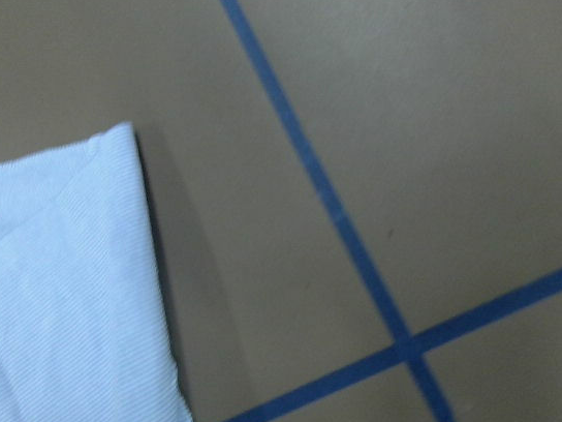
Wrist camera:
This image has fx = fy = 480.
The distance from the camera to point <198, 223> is 0.29 metres.
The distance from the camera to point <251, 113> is 0.29 metres.
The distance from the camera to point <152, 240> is 0.29 metres.
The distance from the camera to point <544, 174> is 0.23 metres.
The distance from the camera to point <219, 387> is 0.28 metres.
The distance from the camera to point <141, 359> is 0.28 metres.
